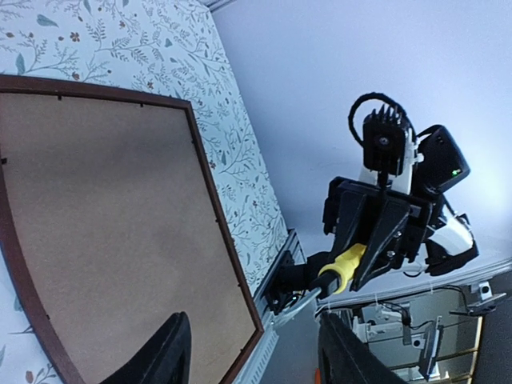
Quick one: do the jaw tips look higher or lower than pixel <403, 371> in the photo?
In the photo, the jaw tips appear higher than pixel <403, 371>.
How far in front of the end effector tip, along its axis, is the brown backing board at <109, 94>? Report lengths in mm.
Close to 239 mm.
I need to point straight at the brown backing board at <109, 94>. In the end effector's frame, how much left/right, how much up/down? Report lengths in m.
Move 0.173 m left and 0.068 m up.
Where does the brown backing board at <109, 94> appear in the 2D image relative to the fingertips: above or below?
In the 2D image, the brown backing board at <109, 94> is above the fingertips.
